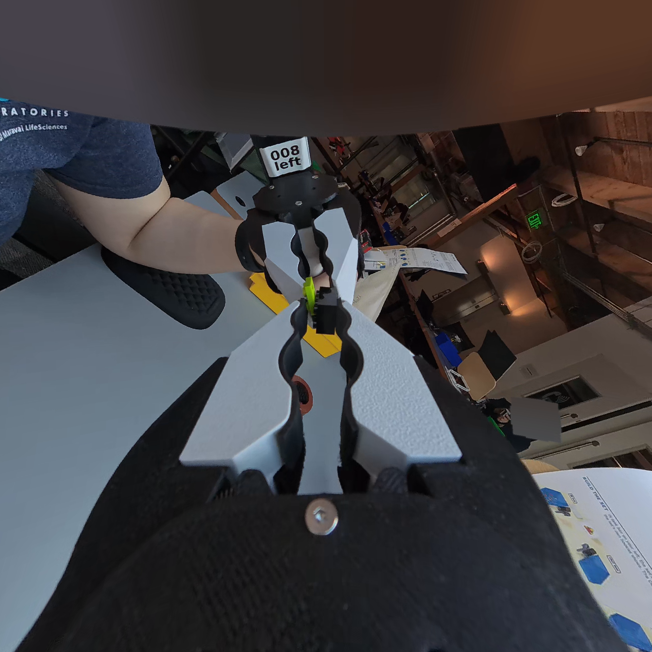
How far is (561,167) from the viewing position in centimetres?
432.2

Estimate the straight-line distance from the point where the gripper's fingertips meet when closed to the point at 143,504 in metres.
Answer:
0.115

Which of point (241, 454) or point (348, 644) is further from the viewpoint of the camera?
point (241, 454)

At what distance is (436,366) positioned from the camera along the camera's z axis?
7.596 ft

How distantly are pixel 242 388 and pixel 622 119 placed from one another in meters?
4.917

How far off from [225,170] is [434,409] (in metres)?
1.281

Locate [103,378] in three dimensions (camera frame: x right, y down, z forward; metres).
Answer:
(-0.249, 0.059, 0.306)

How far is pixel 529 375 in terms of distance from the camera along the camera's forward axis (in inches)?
181.77

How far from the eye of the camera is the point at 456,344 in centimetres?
297.0

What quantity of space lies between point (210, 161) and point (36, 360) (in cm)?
101.5

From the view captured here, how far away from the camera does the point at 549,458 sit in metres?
3.725

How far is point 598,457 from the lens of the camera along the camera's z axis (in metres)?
3.426

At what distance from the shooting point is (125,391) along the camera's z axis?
318mm

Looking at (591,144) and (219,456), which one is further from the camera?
(591,144)

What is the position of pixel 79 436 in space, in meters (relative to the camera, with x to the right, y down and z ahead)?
(-0.239, 0.107, 0.265)

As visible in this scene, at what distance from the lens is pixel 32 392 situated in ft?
0.835

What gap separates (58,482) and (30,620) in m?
0.088

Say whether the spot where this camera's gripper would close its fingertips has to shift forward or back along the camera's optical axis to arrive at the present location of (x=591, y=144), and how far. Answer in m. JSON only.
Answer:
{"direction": "forward", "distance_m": 3.246}

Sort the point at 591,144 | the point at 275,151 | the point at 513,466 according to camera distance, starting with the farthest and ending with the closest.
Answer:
the point at 591,144 > the point at 275,151 > the point at 513,466

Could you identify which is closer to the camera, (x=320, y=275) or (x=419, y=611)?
(x=419, y=611)

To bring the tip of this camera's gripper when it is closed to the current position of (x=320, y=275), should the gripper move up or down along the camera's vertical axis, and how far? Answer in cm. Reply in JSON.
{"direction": "up", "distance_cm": 3.4}

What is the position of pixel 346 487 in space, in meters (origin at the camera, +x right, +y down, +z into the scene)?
(0.037, 0.295, 0.498)

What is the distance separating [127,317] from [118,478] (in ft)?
1.237

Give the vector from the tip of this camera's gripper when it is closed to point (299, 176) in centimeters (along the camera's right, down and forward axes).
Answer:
(-2.2, -12.0, 9.0)

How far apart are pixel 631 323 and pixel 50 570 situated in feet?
19.478

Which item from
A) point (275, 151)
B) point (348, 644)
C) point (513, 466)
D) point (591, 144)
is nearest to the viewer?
point (348, 644)

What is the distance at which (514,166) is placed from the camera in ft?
15.030
